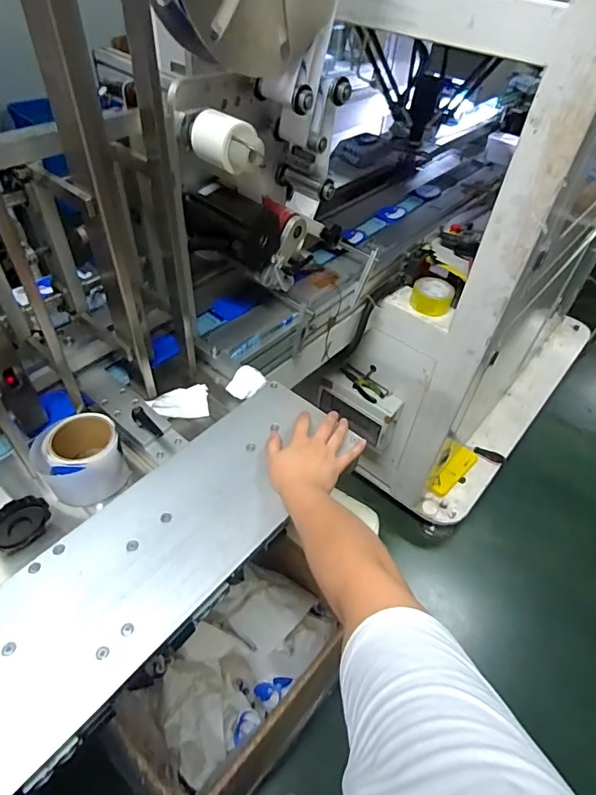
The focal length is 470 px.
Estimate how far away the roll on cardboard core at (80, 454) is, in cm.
65.4
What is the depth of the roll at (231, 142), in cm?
73.0
